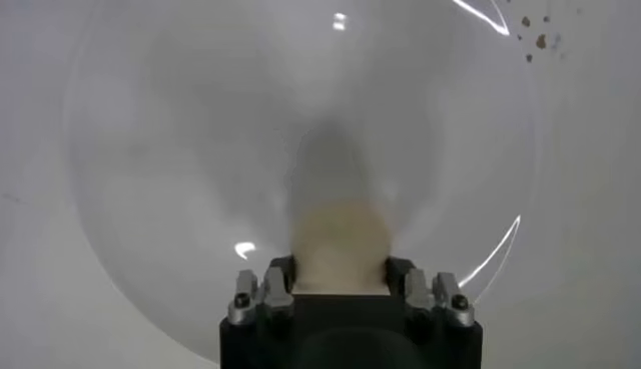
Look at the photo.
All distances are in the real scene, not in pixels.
As the crow flies, the point at (x=21, y=307) to the point at (x=480, y=113) is 35.4 cm.
From the viewpoint of this photo, the point at (x=248, y=319) is 14.2 cm away.
The straight-line distance between the point at (x=387, y=169) and the point at (x=223, y=206) is 12.2 cm.
The camera sees the point at (x=223, y=206) at a depth of 23.4 cm.
Straight-line distance, the point at (x=248, y=319) to the point at (x=297, y=123): 14.1 cm.
Seen from the camera, the point at (x=21, y=307) lies at a depth of 22.0 cm.
